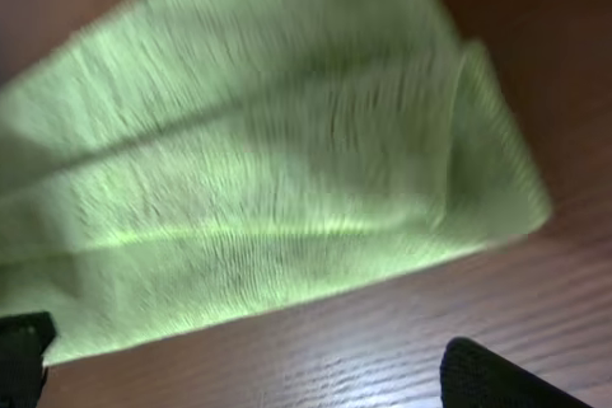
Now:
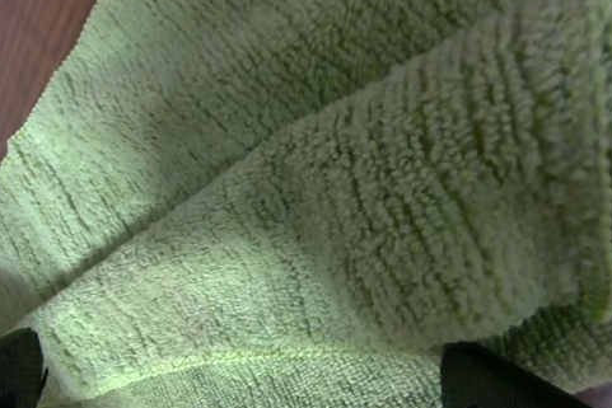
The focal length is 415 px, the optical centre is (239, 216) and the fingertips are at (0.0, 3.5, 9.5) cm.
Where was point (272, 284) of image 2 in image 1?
[260, 181]
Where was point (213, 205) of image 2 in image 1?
[239, 122]
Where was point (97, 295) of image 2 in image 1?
[127, 169]
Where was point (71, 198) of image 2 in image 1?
[118, 98]
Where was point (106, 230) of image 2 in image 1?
[140, 126]
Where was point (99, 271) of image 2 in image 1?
[136, 152]
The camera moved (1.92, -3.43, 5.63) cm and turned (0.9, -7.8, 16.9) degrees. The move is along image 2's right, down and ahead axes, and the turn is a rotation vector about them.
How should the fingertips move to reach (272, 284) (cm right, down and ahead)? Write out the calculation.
In image 1: (260, 181)
Lens distortion: small
Corrected for the turn = (260, 181) rotated by (-0.9, 7.8, -16.9) degrees = (306, 174)
Parallax in y = 174 − 284 = -110 px
Pixels from centre = 174 − 216 = -42 px
Depth = (focal length × move down − pixels from centre × move ahead) / parallax = (415 × (-3.43) − (-42) × 5.63) / (-110) = (-1423.45 − (-236.46)) / (-110) = -1186.99 / (-110) = 10.8 cm
Right of the camera = (x − centre x) × depth / focal length = (272 − 239) × 10.8 / 415 = 0.9 cm
Down from the camera = (y − centre y) × depth / focal length = (284 − 216) × 10.8 / 415 = 1.8 cm
From the fingertips = (right, down, depth) − fingertips = (0.9, 1.8, 10.8) − (0.0, 3.5, 9.5) = (0.9, -1.7, 1.3) cm
Between the fingers? no
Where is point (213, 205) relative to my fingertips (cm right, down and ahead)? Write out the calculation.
In image 1: (239, 122)
Lens distortion: small
Corrected for the turn = (239, 122) rotated by (-0.9, 7.8, -16.9) degrees = (268, 124)
Parallax in y = 124 − 205 = -81 px
Pixels from centre = 124 − 216 = -92 px
Depth = (focal length × move down − pixels from centre × move ahead) / parallax = (415 × (-3.43) − (-92) × 5.63) / (-81) = (-1423.45 − (-517.96)) / (-81) = -905.49 / (-81) = 11.2 cm
Right of the camera = (x − centre x) × depth / focal length = (213 − 239) × 11.2 / 415 = -0.7 cm
Down from the camera = (y − centre y) × depth / focal length = (205 − 216) × 11.2 / 415 = -0.3 cm
From the fingertips = (right, down, depth) − fingertips = (-0.7, -0.3, 11.2) − (0.0, 3.5, 9.5) = (-0.7, -3.8, 1.7) cm
Between the fingers? no
